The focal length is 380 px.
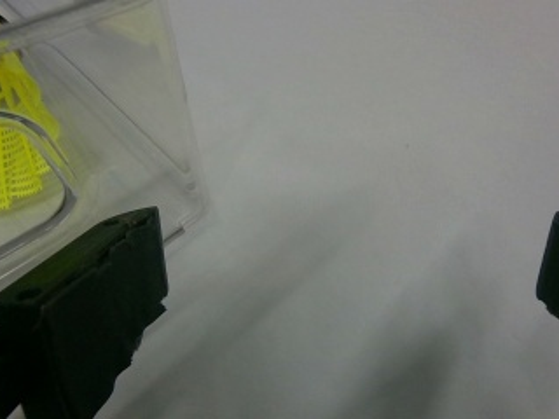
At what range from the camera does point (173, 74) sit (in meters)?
0.172

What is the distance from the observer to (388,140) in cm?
15.7

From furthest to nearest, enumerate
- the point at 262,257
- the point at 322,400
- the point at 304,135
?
the point at 304,135 > the point at 262,257 > the point at 322,400

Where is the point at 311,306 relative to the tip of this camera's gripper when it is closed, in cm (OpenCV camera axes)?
(-1.0, 2.3, 0.7)

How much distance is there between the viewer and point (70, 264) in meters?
0.067

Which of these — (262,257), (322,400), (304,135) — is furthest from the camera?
(304,135)

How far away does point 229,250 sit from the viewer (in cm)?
12.8

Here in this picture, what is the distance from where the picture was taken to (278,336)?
0.373 feet

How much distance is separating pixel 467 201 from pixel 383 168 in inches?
1.38

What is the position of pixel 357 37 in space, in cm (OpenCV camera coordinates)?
(4.1, -9.0, 19.4)

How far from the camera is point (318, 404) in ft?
0.342

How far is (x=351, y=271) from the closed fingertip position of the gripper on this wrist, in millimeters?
19

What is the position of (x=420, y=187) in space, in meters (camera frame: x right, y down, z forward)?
(0.055, -0.009, 0.144)

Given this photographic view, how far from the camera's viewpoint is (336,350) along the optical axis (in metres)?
0.112

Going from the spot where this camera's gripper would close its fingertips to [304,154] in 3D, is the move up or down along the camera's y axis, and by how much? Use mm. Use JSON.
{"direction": "up", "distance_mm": 29}

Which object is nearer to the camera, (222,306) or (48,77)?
(222,306)

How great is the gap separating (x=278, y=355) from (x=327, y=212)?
0.052 meters

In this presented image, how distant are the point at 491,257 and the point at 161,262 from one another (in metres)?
0.110

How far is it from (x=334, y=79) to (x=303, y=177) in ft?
0.196

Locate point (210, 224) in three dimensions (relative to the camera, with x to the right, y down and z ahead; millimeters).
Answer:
(-23, 5, 133)

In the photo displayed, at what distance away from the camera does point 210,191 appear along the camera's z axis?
0.460 ft

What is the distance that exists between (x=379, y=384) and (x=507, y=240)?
7.3cm

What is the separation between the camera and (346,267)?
0.126 metres

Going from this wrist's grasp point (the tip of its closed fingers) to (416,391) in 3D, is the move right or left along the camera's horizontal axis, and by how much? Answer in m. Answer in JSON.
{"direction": "right", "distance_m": 0.019}

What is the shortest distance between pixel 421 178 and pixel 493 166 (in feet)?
0.112

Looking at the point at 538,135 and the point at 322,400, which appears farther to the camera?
the point at 538,135

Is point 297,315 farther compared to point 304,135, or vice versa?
point 304,135
